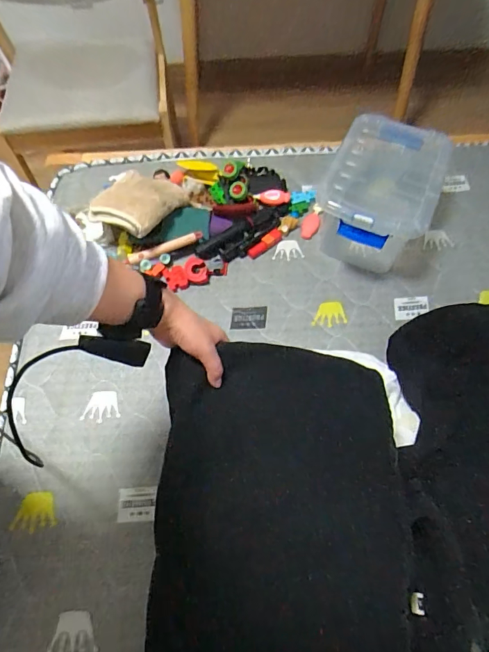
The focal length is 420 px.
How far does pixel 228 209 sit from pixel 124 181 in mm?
213

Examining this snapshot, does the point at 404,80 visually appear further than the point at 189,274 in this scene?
Yes

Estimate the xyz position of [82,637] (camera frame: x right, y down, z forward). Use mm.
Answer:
(-223, 427, 576)

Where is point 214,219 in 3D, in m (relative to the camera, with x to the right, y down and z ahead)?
(-0.062, -0.219, 0.861)

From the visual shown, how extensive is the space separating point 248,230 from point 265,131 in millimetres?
1058

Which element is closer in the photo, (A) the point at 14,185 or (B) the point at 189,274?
(A) the point at 14,185

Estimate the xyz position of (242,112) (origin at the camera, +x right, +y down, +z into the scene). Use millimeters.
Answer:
(-10, -877, 1721)

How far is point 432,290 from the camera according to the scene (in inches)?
31.99

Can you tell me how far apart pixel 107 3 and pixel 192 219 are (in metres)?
0.906

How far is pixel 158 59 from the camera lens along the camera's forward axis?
4.449ft

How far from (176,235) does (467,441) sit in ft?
2.033

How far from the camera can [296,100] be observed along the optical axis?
1731 millimetres

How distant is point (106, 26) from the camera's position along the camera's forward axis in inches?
51.67

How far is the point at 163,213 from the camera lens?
2.626 feet

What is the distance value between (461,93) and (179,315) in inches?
79.12

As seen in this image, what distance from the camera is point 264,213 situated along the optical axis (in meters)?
0.881

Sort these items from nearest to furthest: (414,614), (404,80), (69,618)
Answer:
1. (414,614)
2. (69,618)
3. (404,80)

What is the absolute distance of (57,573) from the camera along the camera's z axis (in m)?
0.606

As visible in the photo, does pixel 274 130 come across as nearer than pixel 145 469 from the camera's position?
No

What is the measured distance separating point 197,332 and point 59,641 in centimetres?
47.9

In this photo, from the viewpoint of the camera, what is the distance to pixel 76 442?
693 millimetres

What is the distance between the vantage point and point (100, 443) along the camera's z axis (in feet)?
2.282

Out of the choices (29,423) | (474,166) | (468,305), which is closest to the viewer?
(29,423)
